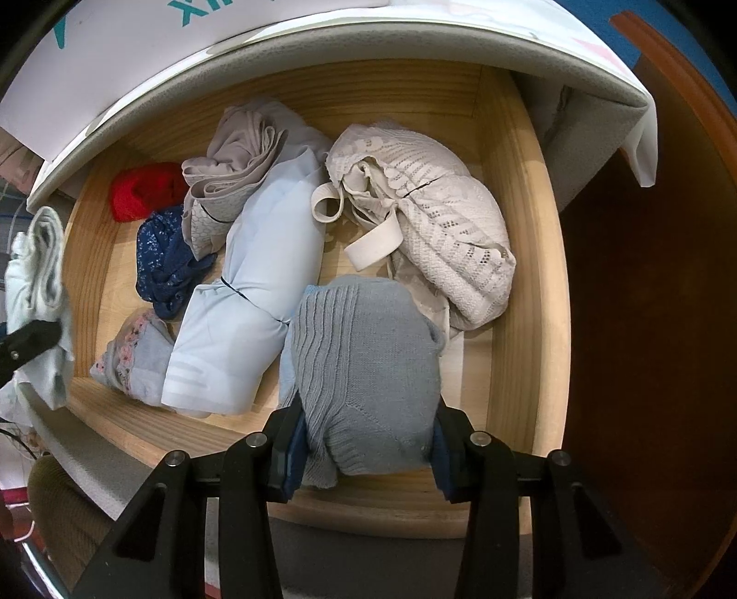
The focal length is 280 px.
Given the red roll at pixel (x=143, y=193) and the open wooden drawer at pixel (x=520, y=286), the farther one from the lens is the red roll.
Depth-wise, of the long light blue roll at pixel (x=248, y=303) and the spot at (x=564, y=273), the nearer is the spot at (x=564, y=273).
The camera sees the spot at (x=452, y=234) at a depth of 149 millimetres.
